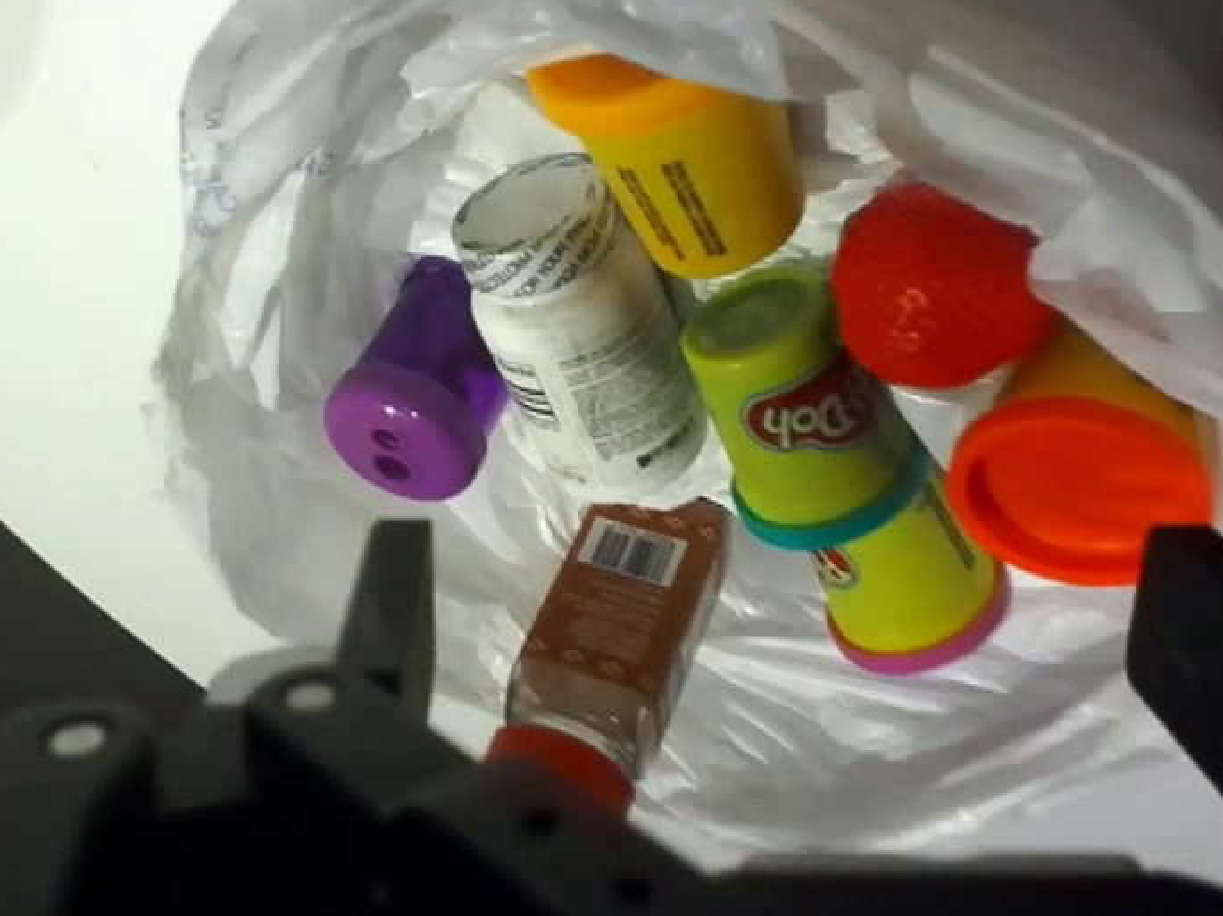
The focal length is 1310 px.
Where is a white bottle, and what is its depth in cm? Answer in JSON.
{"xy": [584, 343], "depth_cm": 30.9}
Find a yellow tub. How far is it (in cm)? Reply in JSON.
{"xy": [686, 174], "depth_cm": 25.7}
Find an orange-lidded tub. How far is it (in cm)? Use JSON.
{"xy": [1079, 486], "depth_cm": 26.7}
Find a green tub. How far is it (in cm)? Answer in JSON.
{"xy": [804, 433], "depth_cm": 30.1}
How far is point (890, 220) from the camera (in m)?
0.266
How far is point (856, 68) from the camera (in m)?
0.203
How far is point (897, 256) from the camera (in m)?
0.264
